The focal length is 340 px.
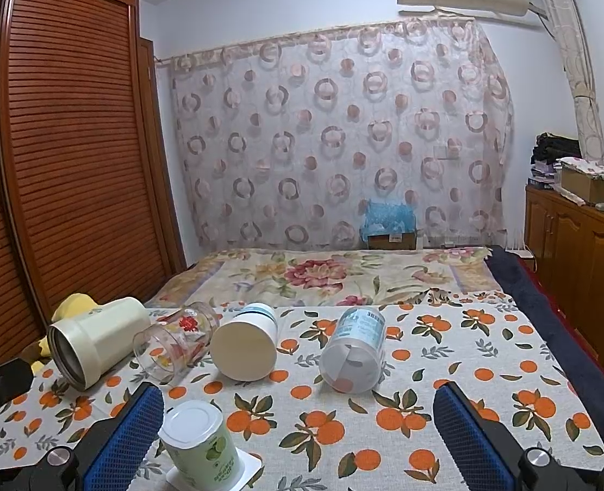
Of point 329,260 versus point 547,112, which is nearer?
point 329,260

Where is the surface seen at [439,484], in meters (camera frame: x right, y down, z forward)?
(0.101, 0.168, 0.181)

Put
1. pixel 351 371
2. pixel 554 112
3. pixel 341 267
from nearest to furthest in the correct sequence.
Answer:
pixel 351 371
pixel 341 267
pixel 554 112

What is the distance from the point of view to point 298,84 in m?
2.046

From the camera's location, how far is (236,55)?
6.711ft

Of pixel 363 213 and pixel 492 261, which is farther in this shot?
pixel 363 213

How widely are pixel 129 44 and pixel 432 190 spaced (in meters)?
1.909

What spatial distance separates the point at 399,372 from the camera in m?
0.317

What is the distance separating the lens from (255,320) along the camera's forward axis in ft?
1.100

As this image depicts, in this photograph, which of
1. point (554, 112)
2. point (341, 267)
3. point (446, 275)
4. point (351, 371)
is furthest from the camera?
point (554, 112)

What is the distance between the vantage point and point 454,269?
4.110ft

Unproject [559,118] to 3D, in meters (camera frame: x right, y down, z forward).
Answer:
(1.740, -0.952, 1.678)

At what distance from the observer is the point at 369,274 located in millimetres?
1278

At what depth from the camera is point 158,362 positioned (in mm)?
374

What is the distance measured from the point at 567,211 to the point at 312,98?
1.669 metres

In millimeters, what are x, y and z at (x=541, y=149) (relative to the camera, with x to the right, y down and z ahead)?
(1504, -672, 1676)

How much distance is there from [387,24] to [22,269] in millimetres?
2300

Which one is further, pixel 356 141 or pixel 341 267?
pixel 356 141

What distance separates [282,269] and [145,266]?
59.5 centimetres

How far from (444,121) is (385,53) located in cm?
57.7

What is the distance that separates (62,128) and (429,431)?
125.1 centimetres

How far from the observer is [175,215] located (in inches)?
94.37

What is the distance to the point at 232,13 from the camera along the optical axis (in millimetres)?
1975
